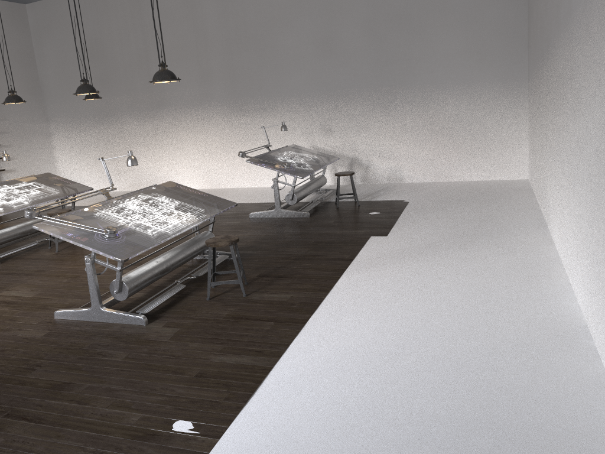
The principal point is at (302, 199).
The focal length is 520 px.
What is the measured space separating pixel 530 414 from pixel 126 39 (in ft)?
35.2

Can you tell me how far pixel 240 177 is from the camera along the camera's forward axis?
10.9 metres

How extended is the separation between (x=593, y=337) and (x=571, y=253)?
1048 millimetres

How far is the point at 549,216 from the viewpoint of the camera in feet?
19.5

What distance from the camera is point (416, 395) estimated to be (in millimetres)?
3052

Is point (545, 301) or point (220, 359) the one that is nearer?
point (220, 359)

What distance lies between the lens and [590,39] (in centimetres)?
339

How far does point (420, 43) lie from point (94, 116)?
731 cm

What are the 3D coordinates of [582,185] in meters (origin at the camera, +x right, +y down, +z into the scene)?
(2.03, -0.10, 3.80)

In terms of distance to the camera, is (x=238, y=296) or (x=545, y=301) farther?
(x=238, y=296)

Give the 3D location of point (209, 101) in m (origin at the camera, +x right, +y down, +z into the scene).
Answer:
(-1.92, -2.03, 10.80)

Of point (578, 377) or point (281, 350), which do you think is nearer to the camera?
point (578, 377)

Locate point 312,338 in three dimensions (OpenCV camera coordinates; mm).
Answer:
(72, 1030, 3885)

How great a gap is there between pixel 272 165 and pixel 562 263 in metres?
4.21

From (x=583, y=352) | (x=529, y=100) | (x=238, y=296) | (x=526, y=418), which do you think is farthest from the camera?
(x=529, y=100)

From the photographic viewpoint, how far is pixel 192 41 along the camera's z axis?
34.9 ft

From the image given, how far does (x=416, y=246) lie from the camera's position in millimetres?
5862

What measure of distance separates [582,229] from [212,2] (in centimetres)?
857

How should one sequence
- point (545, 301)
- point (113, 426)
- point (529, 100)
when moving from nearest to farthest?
point (113, 426), point (545, 301), point (529, 100)

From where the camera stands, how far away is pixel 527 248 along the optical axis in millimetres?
5458

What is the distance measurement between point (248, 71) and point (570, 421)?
8.86 metres

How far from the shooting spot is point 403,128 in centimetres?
963

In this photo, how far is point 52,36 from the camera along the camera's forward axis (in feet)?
38.5
